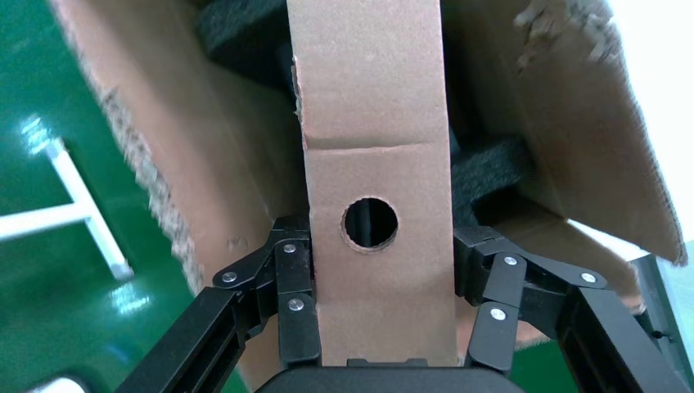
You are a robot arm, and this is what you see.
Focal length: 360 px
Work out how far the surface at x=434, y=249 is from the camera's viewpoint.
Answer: 129 mm
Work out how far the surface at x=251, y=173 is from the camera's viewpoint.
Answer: 385 mm
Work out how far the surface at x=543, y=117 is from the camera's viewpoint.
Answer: 288 mm
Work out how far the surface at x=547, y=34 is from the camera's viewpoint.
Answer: 228 mm
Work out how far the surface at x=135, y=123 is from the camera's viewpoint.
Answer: 254 mm
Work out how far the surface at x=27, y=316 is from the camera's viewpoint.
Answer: 1399 mm
